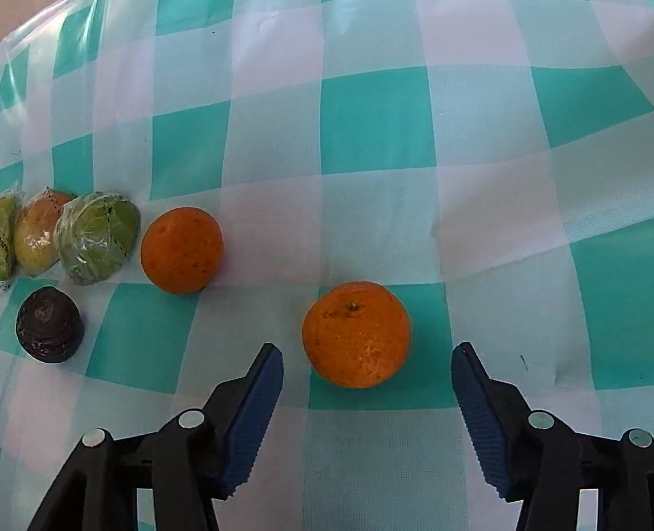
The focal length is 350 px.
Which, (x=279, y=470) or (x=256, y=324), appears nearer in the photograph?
(x=279, y=470)

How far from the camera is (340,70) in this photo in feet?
0.565

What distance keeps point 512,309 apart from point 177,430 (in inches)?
4.86

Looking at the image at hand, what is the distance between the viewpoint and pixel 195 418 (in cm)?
7.6

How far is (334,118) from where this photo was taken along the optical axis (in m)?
0.172

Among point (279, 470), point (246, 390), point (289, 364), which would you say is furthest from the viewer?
point (289, 364)

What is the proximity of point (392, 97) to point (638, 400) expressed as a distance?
17.5cm

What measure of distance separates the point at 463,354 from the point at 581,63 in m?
0.170

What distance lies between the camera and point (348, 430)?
0.118 m

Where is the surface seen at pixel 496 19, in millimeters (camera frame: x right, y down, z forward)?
(91, -140, 146)

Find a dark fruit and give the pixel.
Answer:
[49, 324]

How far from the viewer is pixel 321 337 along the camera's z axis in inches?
4.53

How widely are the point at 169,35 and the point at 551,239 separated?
0.248m

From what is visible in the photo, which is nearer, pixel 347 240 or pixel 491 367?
pixel 491 367

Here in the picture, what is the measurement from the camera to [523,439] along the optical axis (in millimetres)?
64

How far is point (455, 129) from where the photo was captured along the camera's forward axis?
15.6 cm

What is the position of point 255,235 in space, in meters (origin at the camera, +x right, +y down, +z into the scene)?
(-0.036, -0.015, 0.175)

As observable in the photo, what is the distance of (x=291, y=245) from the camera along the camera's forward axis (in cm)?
17.0
